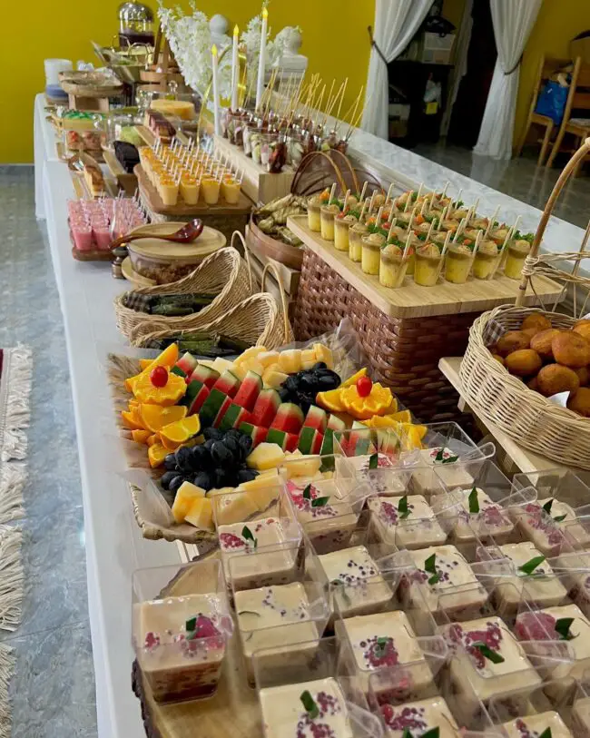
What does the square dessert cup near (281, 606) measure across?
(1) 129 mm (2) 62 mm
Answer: 2
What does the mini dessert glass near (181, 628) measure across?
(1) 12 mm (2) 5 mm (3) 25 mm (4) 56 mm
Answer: 4
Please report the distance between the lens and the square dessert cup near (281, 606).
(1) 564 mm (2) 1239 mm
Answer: 1
